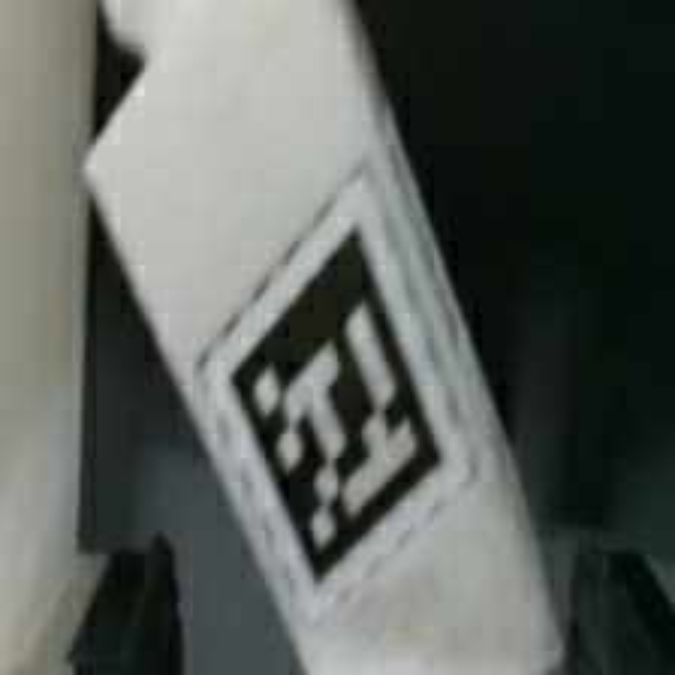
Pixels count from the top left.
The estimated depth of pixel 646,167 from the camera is 8cm.
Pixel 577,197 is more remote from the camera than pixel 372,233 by 2cm.
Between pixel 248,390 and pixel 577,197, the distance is 6cm.
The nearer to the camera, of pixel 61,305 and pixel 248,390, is pixel 248,390.
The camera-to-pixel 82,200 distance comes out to 9cm.
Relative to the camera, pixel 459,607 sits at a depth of 7cm.
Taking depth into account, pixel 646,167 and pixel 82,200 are 10cm apart.
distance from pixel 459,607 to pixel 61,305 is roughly 8cm
